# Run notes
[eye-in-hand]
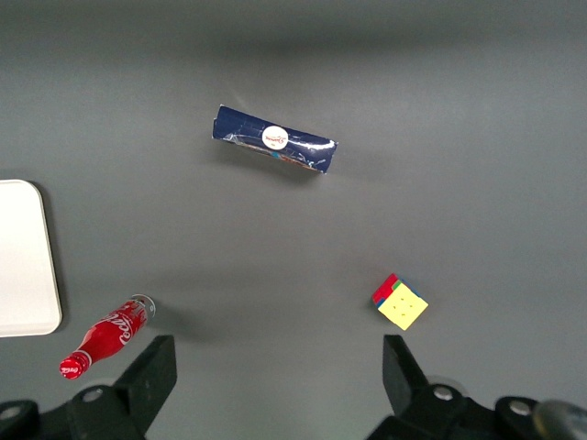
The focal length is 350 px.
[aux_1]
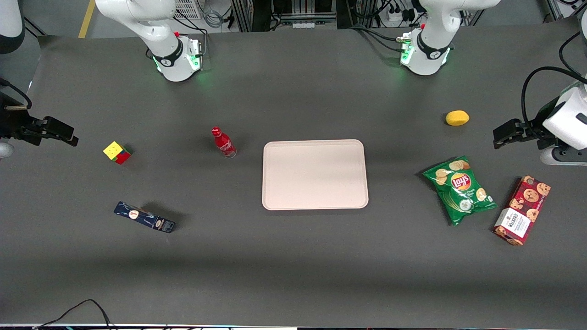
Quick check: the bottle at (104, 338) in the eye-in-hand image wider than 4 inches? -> no
